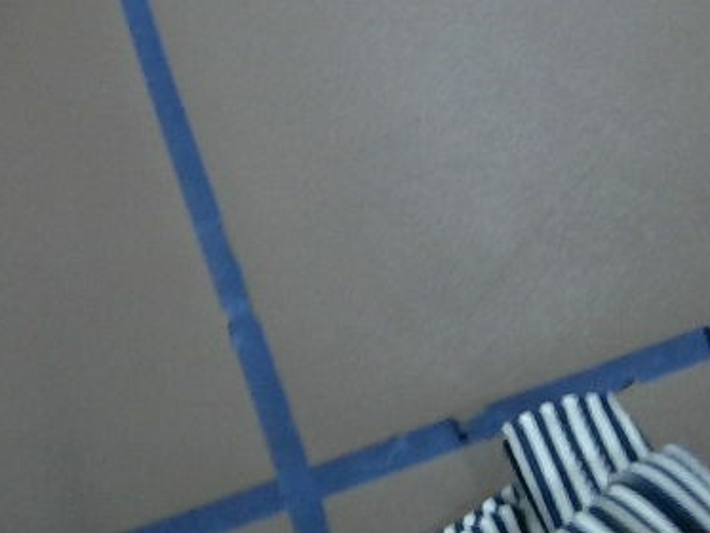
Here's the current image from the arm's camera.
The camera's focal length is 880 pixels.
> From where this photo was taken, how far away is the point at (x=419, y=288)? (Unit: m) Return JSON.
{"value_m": 0.272}
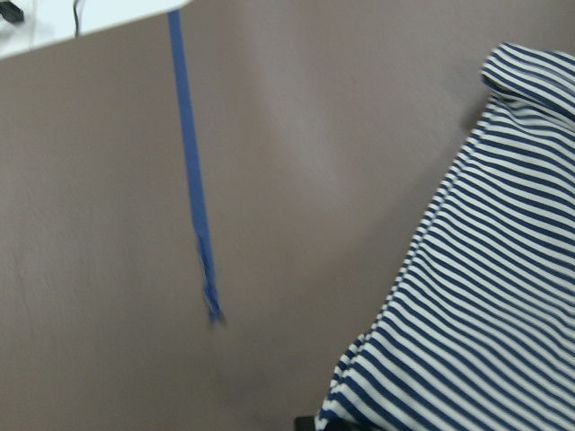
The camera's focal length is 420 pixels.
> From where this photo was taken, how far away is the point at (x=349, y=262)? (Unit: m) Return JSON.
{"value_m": 0.256}
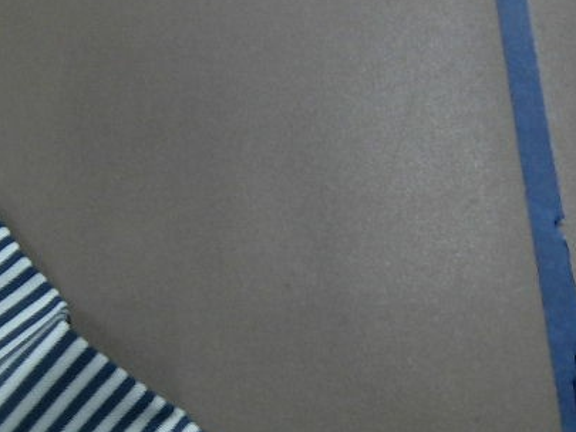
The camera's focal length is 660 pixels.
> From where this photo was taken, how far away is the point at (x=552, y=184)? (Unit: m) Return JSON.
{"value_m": 0.191}
